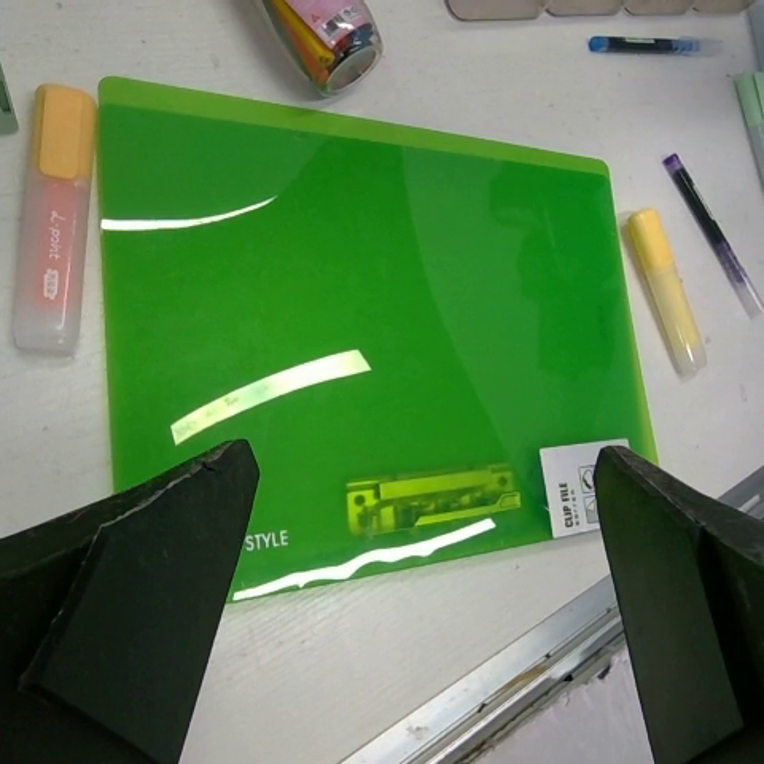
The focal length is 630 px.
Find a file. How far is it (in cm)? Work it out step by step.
Pixel: (362, 303)
Opposite edges: (365, 120), (390, 570)
Apparent size = sqrt((390 - 365)**2 + (570 - 120)**2) = 451 px
Physical size ~ 24.8 cm
Depth = focal length * physical size / apparent size = 630 * 24.8 / 451 = 34.6 cm
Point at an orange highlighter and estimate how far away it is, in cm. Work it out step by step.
Pixel: (54, 215)
Opposite edges: (42, 354), (67, 86)
Apparent size = sqrt((67 - 42)**2 + (354 - 86)**2) = 269 px
Physical size ~ 11.8 cm
Depth = focal length * physical size / apparent size = 630 * 11.8 / 269 = 27.6 cm
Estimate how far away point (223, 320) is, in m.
0.300
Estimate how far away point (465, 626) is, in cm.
34.1
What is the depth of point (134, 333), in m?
0.281
